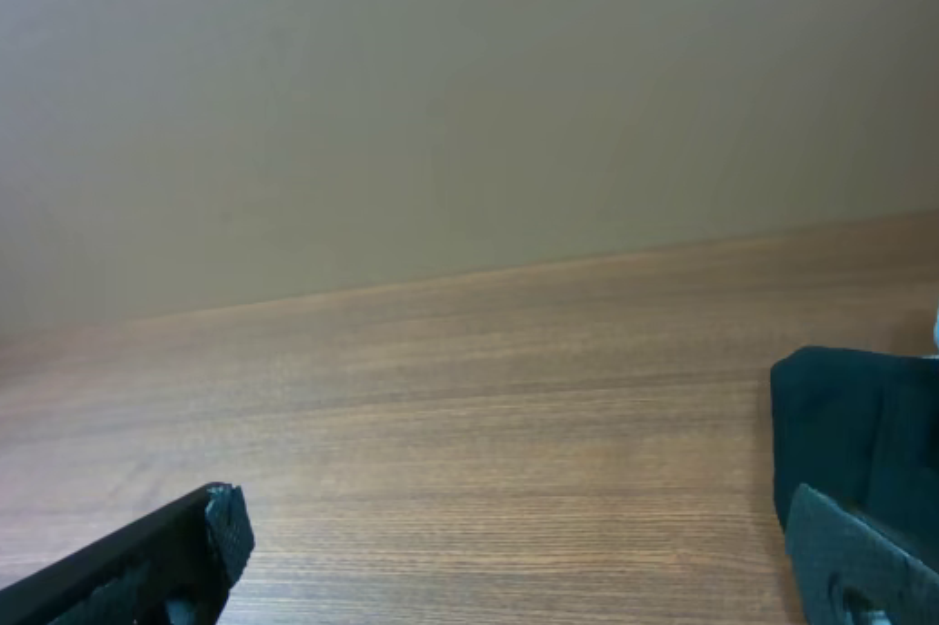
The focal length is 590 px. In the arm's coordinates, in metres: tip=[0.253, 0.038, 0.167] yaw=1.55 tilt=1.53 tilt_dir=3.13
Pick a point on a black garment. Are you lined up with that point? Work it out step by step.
Black garment: pixel (863, 439)
Where the gripper would land if lowered straight down: below the image
Gap right in the image ≈ 0.143 m
Gap up in the image ≈ 0.160 m
Image right, in the arm's axes = (cos(yaw), sin(yaw)) = (cos(1.55), sin(1.55)) = (0.021, 1.000)
Image up, in the arm's axes = (-sin(yaw), cos(yaw)) = (-1.000, 0.021)
Move = gap right × image right + gap up × image up = 0.143 × (0.021, 1.000) + 0.160 × (-1.000, 0.021) = (-0.157, 0.146) m
New position = tip + move = (0.253, 0.038) + (-0.157, 0.146) = (0.096, 0.184) m
Distance to move = √((-0.157)² + 0.146²) = 0.214 m
Lined up (within 0.02 m)? 0.214 ≥ 0.02, so no
